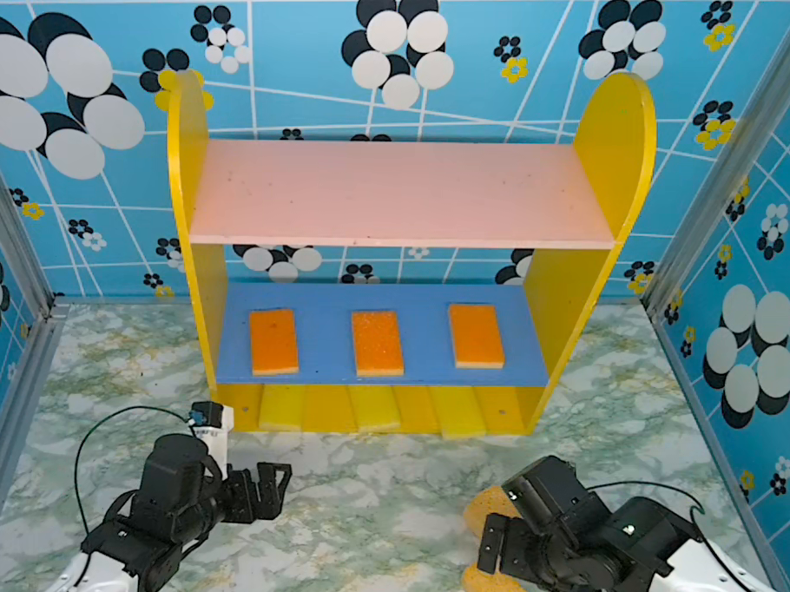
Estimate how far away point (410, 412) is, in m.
1.05
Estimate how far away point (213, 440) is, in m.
0.77
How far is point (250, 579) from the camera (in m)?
0.90
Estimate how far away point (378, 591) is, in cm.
88.5
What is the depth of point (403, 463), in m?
1.02
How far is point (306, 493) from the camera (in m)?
0.98
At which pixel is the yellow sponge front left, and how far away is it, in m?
(282, 407), 1.046 m
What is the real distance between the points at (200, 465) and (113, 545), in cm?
11.2
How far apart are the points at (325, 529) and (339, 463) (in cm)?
11.5
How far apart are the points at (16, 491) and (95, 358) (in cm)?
27.2
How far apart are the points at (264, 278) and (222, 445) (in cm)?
54.2
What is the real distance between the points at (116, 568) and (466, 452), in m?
0.61
